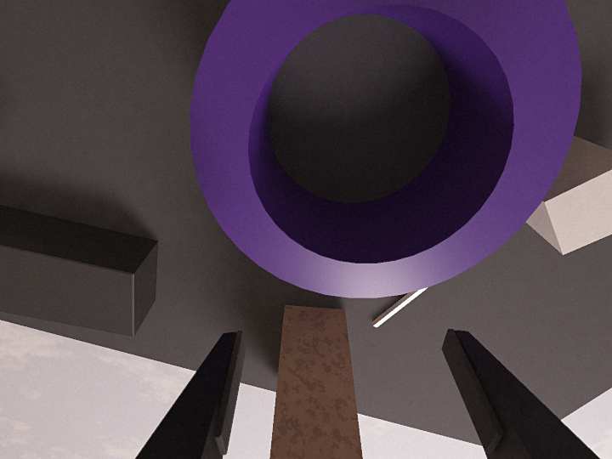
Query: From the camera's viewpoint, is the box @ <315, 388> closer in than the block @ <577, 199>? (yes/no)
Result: No.
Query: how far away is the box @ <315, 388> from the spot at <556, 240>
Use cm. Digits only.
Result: 12.0
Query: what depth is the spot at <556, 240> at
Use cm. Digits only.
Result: 13.1
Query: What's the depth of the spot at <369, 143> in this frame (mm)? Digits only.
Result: 140
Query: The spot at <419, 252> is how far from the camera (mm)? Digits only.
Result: 112
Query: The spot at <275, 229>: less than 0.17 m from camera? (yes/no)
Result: Yes.
